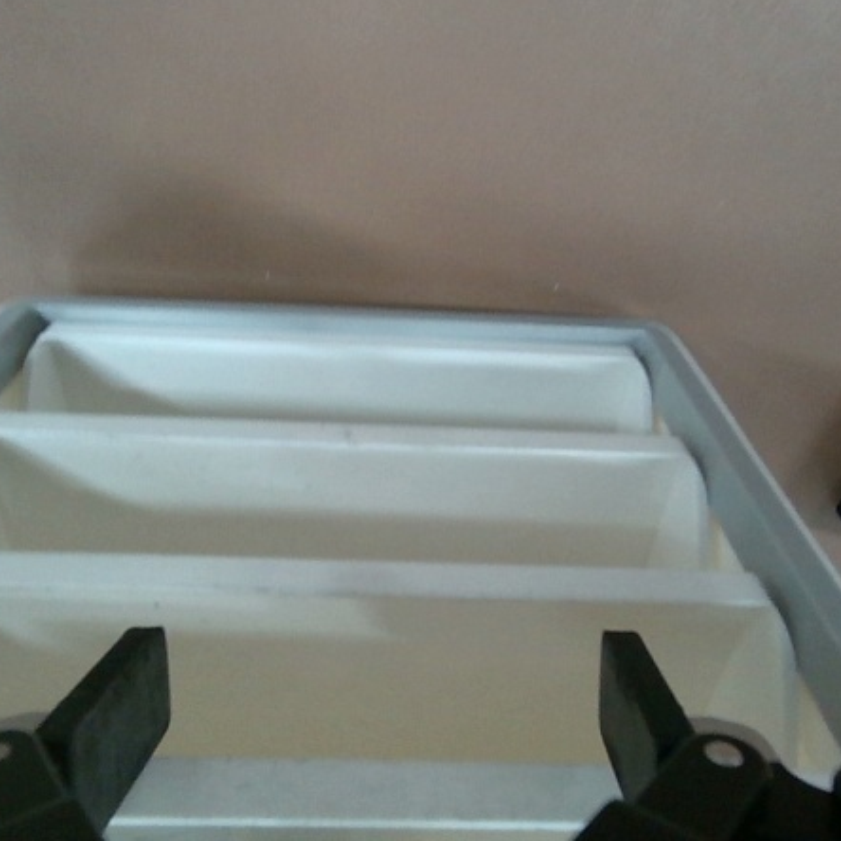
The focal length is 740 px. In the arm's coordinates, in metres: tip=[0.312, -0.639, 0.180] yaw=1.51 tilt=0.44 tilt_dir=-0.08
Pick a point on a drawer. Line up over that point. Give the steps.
Drawer: at (389, 798)
Spot straight below the gripper: (393, 567)
Gap right in the image ≈ 0.001 m
Gap up in the image ≈ -0.015 m
Image right, in the arm's axes = (cos(yaw), sin(yaw)) = (cos(1.51), sin(1.51)) = (0.061, 0.998)
Image up, in the arm's axes = (-sin(yaw), cos(yaw)) = (-0.998, 0.061)
Move = gap right × image right + gap up × image up = 0.001 × (0.061, 0.998) + (-0.015) × (-0.998, 0.061) = (0.015, 0.000) m
Goal = tip + move = (0.312, -0.639) + (0.015, 0.000) = (0.327, -0.639) m
Length of the move = √(0.015² + 0.000²) = 0.015 m
Lined up to begin with (within 0.02 m)? 0.015 < 0.02, so yes
